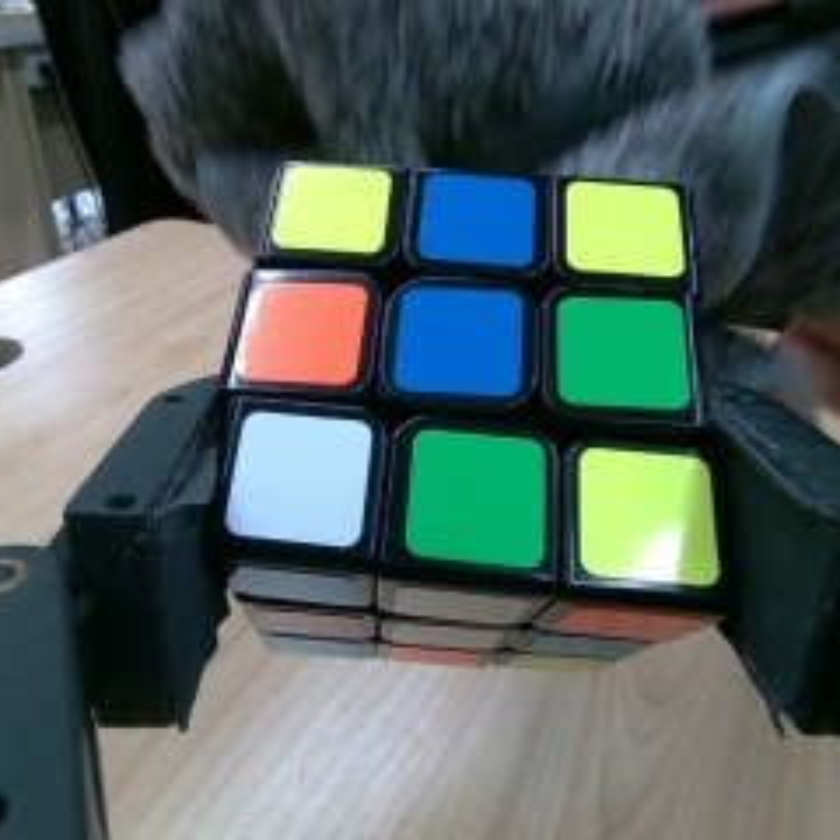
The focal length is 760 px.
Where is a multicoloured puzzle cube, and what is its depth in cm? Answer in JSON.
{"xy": [467, 505], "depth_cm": 8.2}
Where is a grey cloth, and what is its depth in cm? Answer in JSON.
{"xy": [267, 78], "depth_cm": 12.7}
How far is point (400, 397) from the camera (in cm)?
8.9
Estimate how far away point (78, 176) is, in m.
1.829
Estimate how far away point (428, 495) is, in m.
0.083
